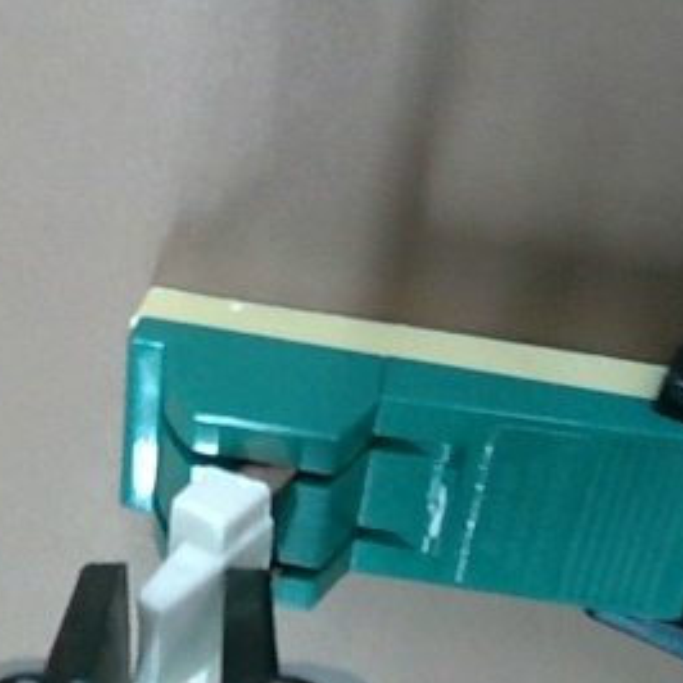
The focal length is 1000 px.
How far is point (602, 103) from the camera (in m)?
0.186
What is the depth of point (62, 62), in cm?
20.1
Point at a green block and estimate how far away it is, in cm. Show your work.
Position in the image: (478, 463)
Endpoints: (413, 579), (450, 335)
Apparent span = √((450 − 413)² + (579 − 335)²) = 247 px
True span ≈ 4.9 cm
Distance = focal length × true span ÷ apparent span = 1000 × 4.9 ÷ 247 = 19.8 cm
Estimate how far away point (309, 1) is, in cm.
18.8
